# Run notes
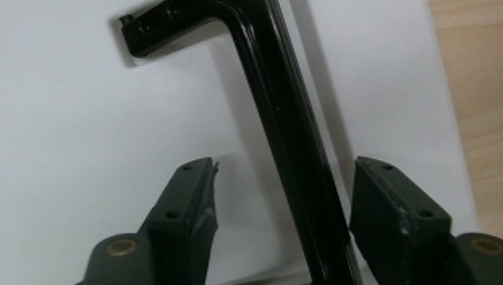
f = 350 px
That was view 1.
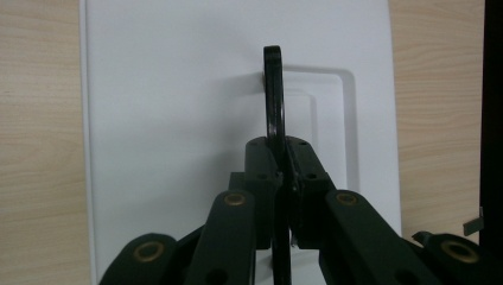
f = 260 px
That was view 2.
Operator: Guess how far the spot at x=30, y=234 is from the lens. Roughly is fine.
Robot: 227 millimeters
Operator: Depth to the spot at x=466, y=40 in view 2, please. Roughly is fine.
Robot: 381 millimeters
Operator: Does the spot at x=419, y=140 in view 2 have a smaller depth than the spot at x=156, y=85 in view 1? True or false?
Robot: false
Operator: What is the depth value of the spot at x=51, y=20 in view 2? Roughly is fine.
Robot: 222 millimeters
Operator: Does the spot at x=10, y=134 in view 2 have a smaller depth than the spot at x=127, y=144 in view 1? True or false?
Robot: false
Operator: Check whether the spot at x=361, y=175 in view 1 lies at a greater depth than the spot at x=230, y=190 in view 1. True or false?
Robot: false
